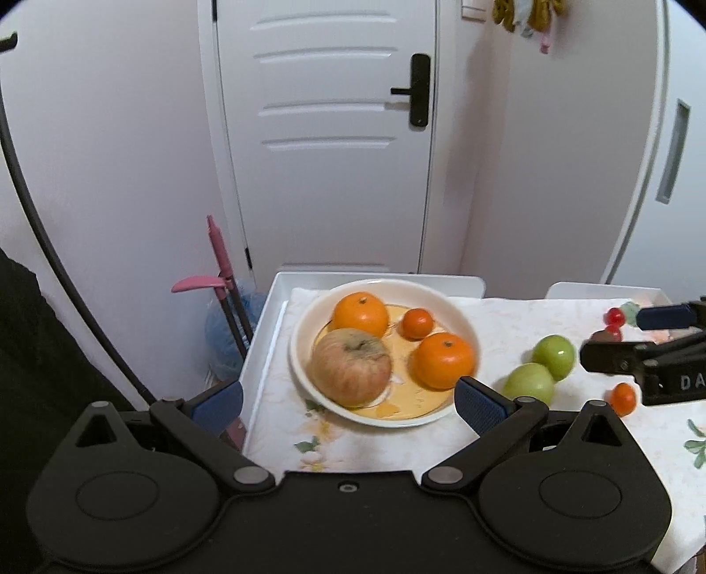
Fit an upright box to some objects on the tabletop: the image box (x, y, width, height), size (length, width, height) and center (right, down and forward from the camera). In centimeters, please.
1. brown round fruit: [310, 328, 82, 80], [6.3, 6.2, 6.6], [0.0, 8.1, 28.6] cm

